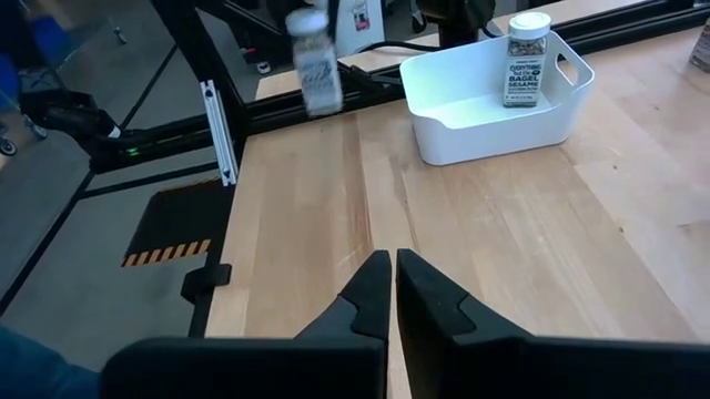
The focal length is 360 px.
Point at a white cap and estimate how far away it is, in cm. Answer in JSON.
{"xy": [528, 26], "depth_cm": 40.3}
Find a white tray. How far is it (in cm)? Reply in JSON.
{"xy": [469, 129], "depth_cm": 39.8}
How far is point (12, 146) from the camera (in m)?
2.67
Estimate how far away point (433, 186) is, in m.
0.43
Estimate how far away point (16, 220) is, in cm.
210.2
